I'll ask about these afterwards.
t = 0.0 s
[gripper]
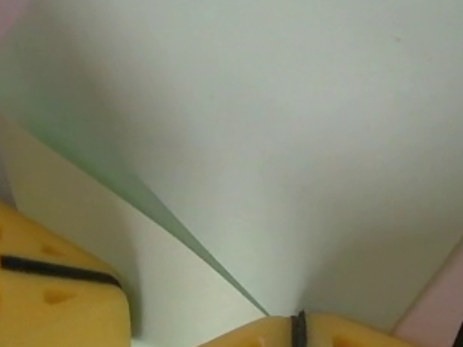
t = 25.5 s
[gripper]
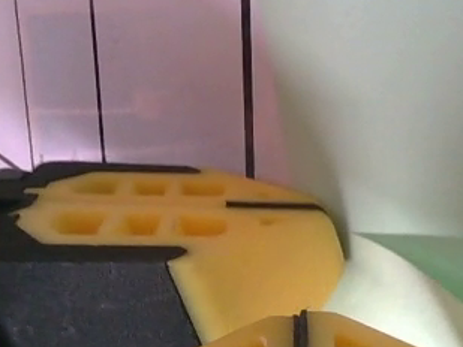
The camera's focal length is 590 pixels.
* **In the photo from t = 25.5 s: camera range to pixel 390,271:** 4.8 inches
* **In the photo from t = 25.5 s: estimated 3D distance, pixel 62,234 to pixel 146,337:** 1.0 inches
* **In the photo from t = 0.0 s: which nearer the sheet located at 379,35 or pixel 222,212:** the sheet located at 379,35
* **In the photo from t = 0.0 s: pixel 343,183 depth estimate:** 3.5 inches
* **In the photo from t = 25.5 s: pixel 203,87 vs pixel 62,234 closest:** pixel 62,234
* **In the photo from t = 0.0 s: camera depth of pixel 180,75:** 4.1 inches
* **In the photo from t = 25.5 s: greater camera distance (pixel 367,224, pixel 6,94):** pixel 6,94
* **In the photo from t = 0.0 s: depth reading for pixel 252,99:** 3.8 inches
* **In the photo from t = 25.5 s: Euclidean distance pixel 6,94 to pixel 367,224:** 11.0 inches
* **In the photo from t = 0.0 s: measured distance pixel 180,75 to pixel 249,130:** 0.7 inches
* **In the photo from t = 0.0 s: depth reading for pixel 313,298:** 3.7 inches
